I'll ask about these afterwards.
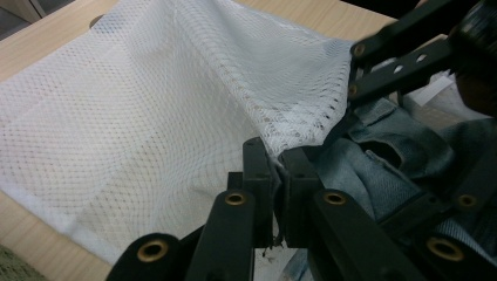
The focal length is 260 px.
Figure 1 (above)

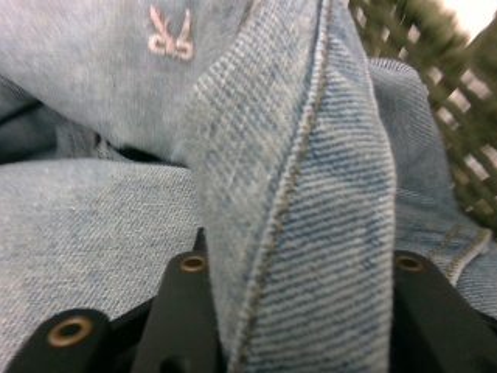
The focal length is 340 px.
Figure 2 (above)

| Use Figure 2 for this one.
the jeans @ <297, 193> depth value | 2.0 inches. |
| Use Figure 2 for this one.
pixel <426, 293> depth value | 2.4 inches. |
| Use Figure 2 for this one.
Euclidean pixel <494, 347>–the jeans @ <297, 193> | 1.5 inches. |
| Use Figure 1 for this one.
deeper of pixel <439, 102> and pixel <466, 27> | Pixel <439, 102>. |
